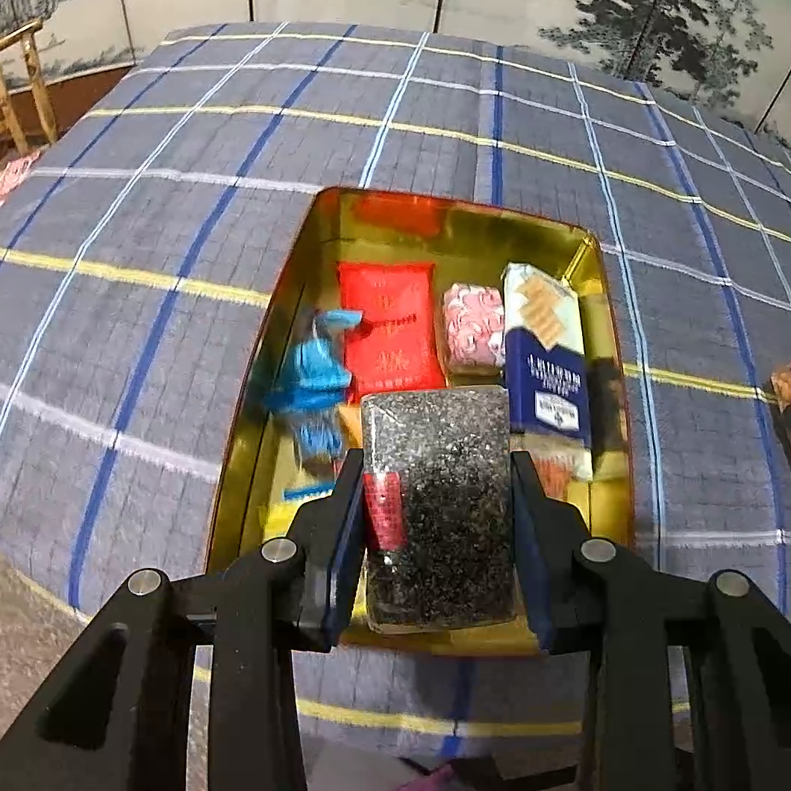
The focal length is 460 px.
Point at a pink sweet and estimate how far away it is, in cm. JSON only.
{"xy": [471, 325], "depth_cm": 25.0}
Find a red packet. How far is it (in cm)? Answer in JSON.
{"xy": [392, 325], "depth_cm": 25.5}
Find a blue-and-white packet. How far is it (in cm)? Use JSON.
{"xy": [545, 377], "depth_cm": 23.6}
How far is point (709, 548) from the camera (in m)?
0.224
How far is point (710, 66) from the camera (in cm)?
89.3
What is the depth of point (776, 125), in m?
1.002
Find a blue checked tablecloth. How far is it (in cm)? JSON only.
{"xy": [220, 213], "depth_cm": 30.4}
